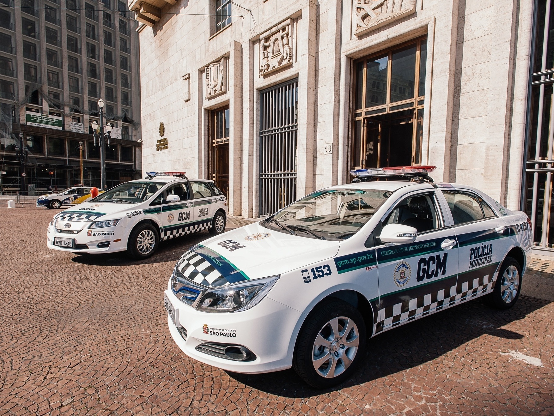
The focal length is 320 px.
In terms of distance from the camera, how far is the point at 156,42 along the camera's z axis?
21.0m

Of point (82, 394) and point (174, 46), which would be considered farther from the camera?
point (174, 46)

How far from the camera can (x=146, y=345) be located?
3.14 metres

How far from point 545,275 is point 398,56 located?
6661 mm

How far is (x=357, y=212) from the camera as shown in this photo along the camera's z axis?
3.27 m

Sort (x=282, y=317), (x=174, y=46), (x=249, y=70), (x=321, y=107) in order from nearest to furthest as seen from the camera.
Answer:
1. (x=282, y=317)
2. (x=321, y=107)
3. (x=249, y=70)
4. (x=174, y=46)

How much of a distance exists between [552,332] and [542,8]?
7187 millimetres

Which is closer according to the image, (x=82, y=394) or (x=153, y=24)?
(x=82, y=394)

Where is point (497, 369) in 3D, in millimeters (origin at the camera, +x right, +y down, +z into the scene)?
(1907, 1398, 2785)

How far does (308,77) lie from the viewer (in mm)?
10727

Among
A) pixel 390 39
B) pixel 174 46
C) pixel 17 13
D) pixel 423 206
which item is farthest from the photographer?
pixel 17 13

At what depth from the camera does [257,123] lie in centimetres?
1332

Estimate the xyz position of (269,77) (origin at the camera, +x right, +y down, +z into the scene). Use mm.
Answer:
(-284, -5113, 12570)

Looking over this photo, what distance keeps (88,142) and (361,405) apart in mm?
50889

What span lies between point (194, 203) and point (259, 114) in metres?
6.57

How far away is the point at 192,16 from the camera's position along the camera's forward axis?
1705 centimetres

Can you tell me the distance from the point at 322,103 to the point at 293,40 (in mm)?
2786

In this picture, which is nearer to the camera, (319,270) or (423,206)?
(319,270)

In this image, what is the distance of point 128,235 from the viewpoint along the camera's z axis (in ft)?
20.6

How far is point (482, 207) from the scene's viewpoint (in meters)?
3.85

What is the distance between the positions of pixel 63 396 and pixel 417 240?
10.4ft

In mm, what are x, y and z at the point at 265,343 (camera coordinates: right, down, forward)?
(-77, 936, 2225)

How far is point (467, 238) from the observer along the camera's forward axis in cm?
337
